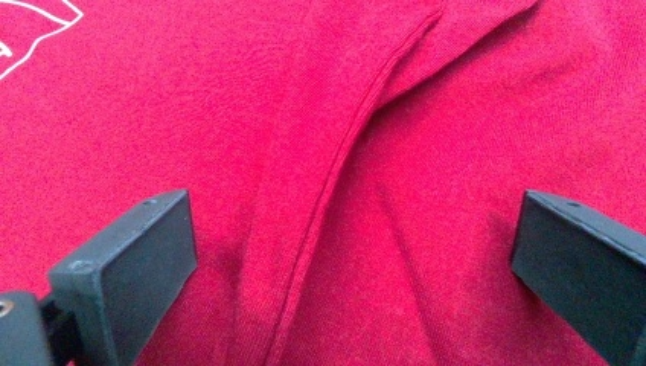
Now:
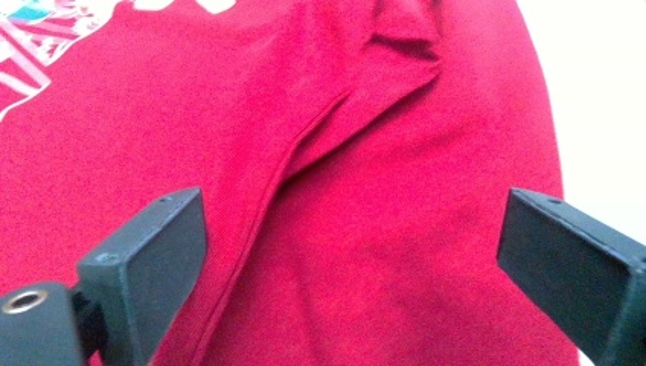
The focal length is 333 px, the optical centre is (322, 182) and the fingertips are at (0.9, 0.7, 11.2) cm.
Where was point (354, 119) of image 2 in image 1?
[446, 46]
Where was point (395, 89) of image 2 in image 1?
[491, 12]
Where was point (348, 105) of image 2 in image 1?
[438, 30]
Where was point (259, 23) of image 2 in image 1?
out of view
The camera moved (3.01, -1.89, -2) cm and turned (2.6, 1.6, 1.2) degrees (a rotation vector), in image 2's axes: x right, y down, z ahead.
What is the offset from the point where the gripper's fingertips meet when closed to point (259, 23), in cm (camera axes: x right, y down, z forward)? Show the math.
Match in image 1: out of view, so can't triangulate
Estimated depth ≈ 18.3 cm
Right of the camera = (x - centre x) * depth / focal length = (259 - 322) * 18.3 / 333 = -3.5 cm
Down from the camera = (y - centre y) * depth / focal length = (23 - 182) * 18.3 / 333 = -8.7 cm
From the fingertips = (right, down, depth) - fingertips = (-3.5, -8.7, 18.3) - (0.9, 0.7, 11.2) = (-4.4, -9.4, 7.1) cm
Between the fingers? no
